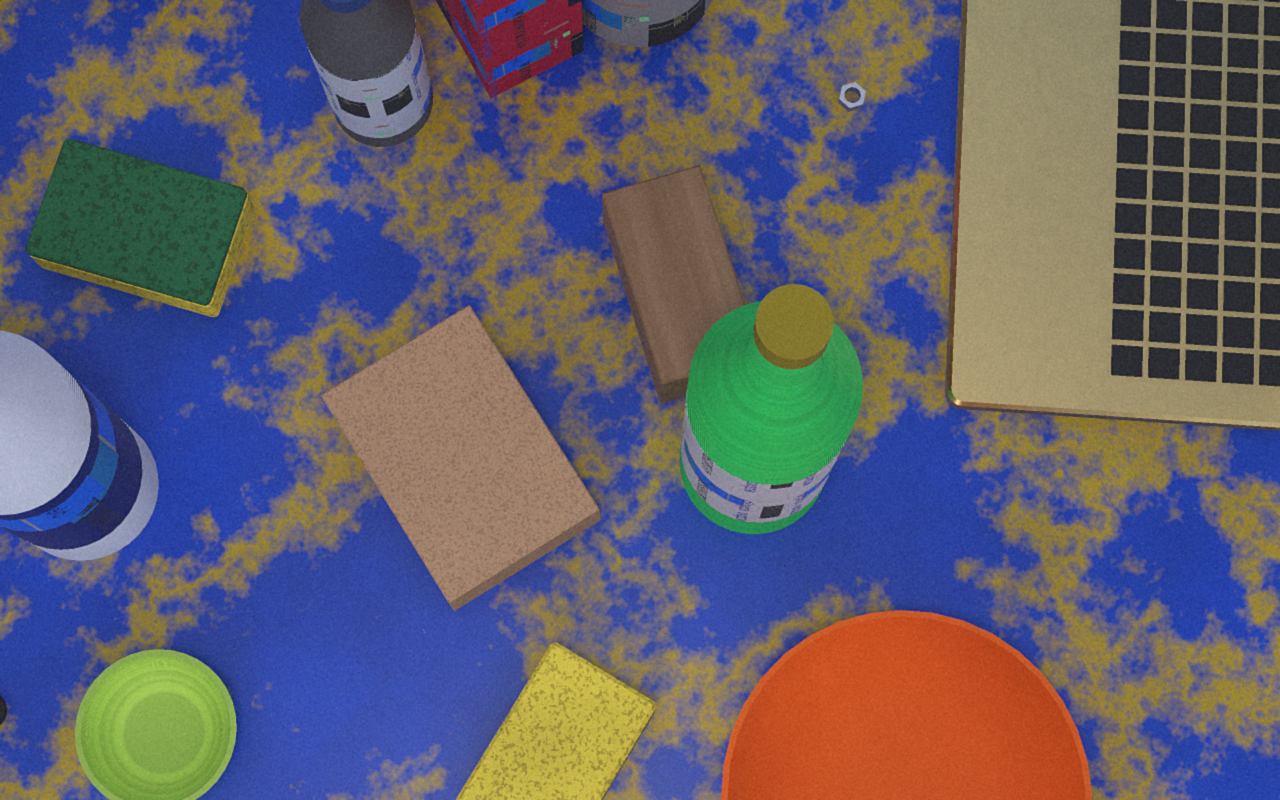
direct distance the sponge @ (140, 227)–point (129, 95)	3.5 inches
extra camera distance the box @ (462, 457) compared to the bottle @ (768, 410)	7.4 inches
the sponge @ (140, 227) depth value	45.9 inches
